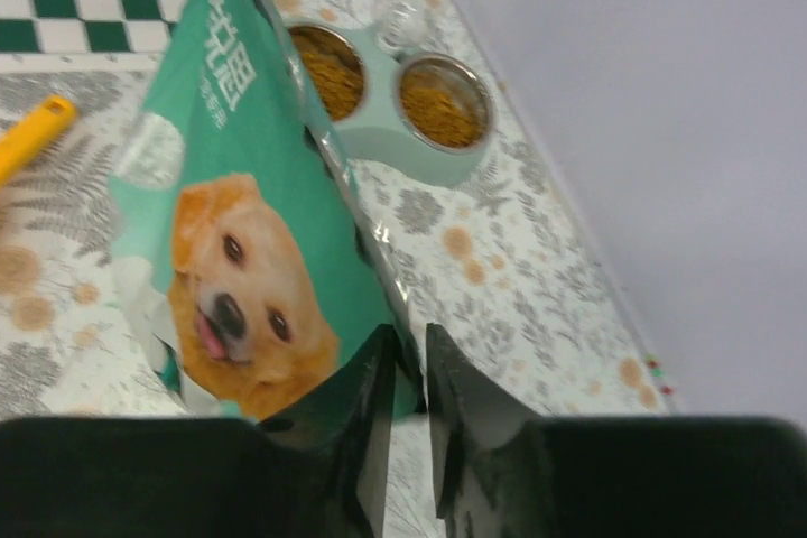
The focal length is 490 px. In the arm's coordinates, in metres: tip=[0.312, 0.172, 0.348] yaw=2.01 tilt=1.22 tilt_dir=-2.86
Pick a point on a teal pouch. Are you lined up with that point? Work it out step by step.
Teal pouch: pixel (254, 294)
Spot straight below the gripper: (265, 399)
Gap right in the image ≈ -0.041 m
Gap up in the image ≈ 0.025 m
Image right, in the arm's axes = (cos(yaw), sin(yaw)) = (cos(2.01), sin(2.01)) = (-0.425, 0.905)
Image up, in the arm's axes = (-sin(yaw), cos(yaw)) = (-0.905, -0.425)
Move = gap right × image right + gap up × image up = -0.041 × (-0.425, 0.905) + 0.025 × (-0.905, -0.425) = (-0.005, -0.048) m
Goal = tip + move = (0.312, 0.172) + (-0.005, -0.048) = (0.307, 0.124) m
Distance to move = √((-0.005)² + (-0.048)²) = 0.048 m
Lined up (within 0.02 m)? 0.048 ≥ 0.02, so no
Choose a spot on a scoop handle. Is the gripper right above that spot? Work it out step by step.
Scoop handle: pixel (10, 154)
Spot straight below the gripper: (265, 399)
Gap right in the image ≈ -0.223 m
Gap up in the image ≈ 0.184 m
Image right, in the arm's axes = (cos(yaw), sin(yaw)) = (cos(2.01), sin(2.01)) = (-0.425, 0.905)
Image up, in the arm's axes = (-sin(yaw), cos(yaw)) = (-0.905, -0.425)
Move = gap right × image right + gap up × image up = -0.223 × (-0.425, 0.905) + 0.184 × (-0.905, -0.425) = (-0.072, -0.280) m
Goal = tip + move = (0.312, 0.172) + (-0.072, -0.280) = (0.240, -0.108) m
Distance to move = √((-0.072)² + (-0.280)²) = 0.289 m
Lined up (within 0.02 m)? 0.289 ≥ 0.02, so no
